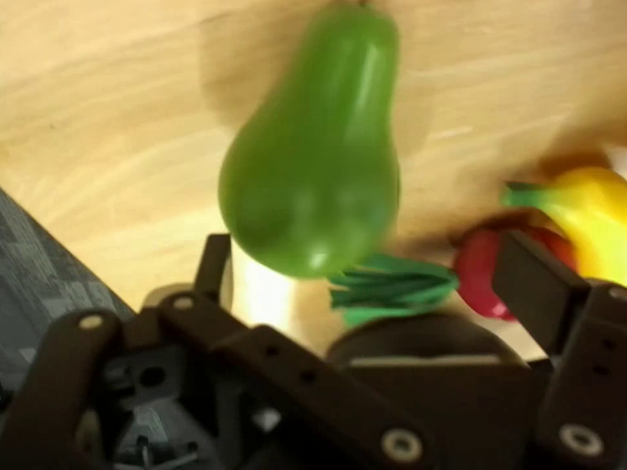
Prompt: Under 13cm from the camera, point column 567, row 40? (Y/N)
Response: N

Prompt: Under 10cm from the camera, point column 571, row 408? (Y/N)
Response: Y

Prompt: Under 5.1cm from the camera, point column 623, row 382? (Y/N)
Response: N

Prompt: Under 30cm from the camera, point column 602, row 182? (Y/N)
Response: Y

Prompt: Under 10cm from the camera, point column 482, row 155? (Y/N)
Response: N

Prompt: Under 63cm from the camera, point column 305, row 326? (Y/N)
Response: Y

